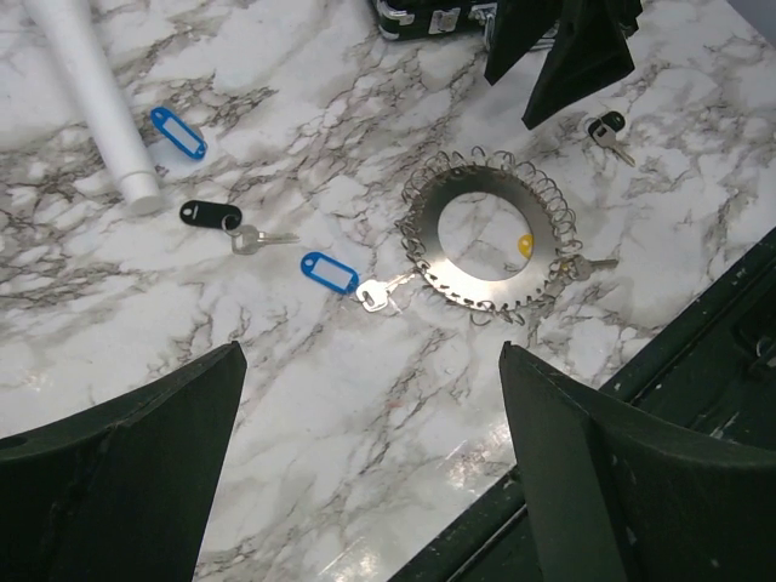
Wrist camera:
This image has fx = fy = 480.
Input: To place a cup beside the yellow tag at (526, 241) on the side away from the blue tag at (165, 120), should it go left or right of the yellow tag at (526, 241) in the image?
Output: Right.
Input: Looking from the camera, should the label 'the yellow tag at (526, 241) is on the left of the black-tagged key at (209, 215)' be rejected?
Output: Yes.
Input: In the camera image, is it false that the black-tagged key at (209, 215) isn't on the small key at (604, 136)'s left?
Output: Yes.
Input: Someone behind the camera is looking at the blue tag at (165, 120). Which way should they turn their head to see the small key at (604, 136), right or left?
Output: Right.
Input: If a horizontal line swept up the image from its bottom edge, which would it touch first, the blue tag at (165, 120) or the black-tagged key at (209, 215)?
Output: The black-tagged key.
